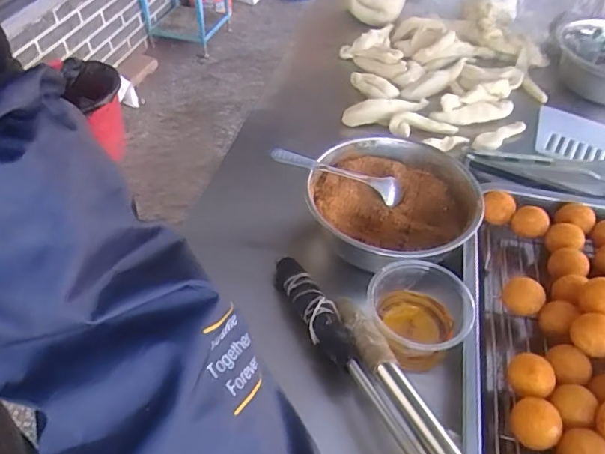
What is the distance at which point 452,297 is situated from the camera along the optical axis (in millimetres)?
549

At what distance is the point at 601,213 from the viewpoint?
1.957 ft

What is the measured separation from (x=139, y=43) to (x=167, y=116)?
2.122 ft

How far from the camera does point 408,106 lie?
2.483ft

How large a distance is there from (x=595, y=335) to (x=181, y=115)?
2102mm

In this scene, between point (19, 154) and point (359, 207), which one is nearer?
point (19, 154)

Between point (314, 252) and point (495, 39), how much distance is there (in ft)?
1.801

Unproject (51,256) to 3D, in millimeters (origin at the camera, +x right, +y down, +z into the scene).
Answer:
(-101, 12, 208)

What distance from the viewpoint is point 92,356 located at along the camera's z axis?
0.241m

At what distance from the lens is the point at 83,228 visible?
0.213m

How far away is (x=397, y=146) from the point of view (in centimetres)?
60.9

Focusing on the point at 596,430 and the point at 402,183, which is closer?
the point at 596,430

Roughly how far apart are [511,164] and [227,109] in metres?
1.789

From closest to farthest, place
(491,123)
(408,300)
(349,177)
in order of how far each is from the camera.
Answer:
1. (408,300)
2. (349,177)
3. (491,123)

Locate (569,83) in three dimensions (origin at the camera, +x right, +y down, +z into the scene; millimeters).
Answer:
(432, -232, 836)

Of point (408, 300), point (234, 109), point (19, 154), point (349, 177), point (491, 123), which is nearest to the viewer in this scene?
point (19, 154)

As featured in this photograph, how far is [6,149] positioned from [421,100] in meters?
0.666

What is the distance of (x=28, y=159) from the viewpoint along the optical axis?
0.199m

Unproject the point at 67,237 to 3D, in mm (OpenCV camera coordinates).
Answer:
(-95, 4, 209)

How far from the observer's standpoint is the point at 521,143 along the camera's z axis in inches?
28.59

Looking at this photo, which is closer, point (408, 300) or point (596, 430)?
point (596, 430)

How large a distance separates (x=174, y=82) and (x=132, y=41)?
0.445 metres

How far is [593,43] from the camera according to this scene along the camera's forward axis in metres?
0.874
